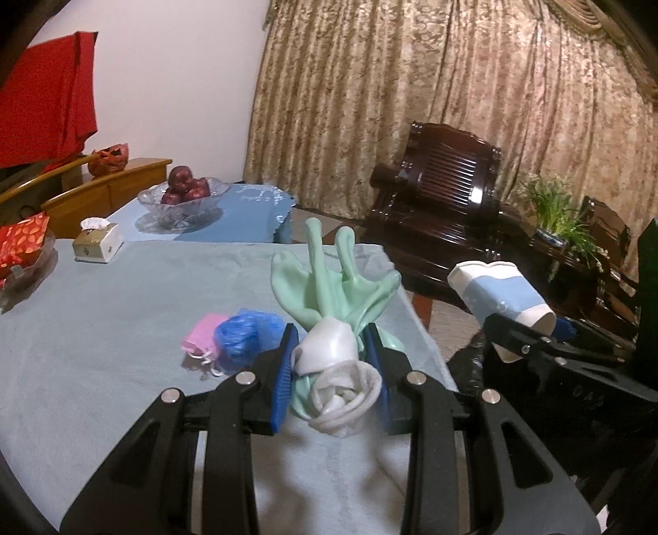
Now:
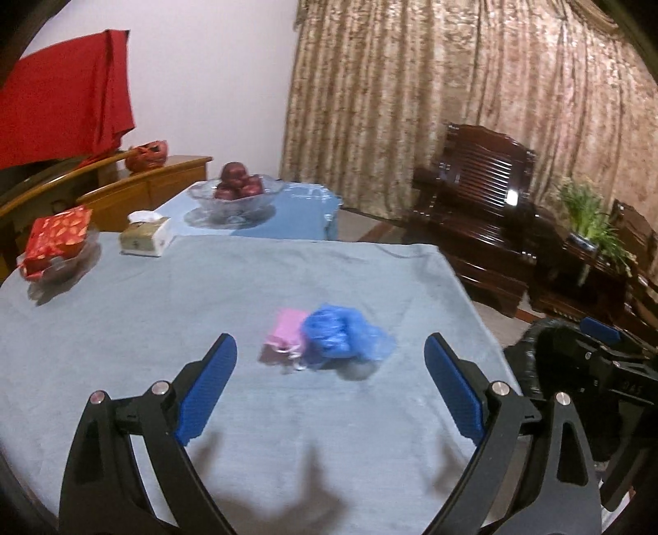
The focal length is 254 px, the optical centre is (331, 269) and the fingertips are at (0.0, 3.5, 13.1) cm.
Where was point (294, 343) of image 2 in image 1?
[207, 349]
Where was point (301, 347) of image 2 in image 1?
[213, 354]
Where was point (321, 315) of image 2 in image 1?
[235, 321]
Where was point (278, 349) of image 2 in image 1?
[192, 355]
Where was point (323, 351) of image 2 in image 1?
[232, 357]
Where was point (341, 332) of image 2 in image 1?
[251, 338]
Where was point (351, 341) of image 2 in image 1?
[259, 347]
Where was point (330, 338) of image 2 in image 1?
[238, 345]
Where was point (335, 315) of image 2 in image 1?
[248, 321]
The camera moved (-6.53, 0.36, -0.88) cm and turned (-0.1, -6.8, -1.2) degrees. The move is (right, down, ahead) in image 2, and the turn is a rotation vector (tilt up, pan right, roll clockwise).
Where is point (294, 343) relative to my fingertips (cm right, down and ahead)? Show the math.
Same point in image 1: (207, 349)
Lens distortion: too large to triangulate
Depth ~ 26.3 cm
Right of the camera ~ -3.9 cm
Down from the camera ~ 8.0 cm
From the fingertips = (right, down, depth) - fingertips = (-3.9, 8.0, 26.3) - (0.0, 3.5, 13.1) = (-3.9, 4.5, 13.2) cm
Would closing now pinch that exact spot? no
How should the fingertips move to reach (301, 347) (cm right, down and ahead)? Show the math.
Same point in image 1: (213, 354)
Lens distortion: too large to triangulate
Depth ~ 26.6 cm
Right of the camera ~ -3.2 cm
Down from the camera ~ 8.5 cm
From the fingertips = (right, down, depth) - fingertips = (-3.2, 8.5, 26.6) - (0.0, 3.5, 13.1) = (-3.2, 5.0, 13.5) cm
Would closing now pinch that exact spot? no
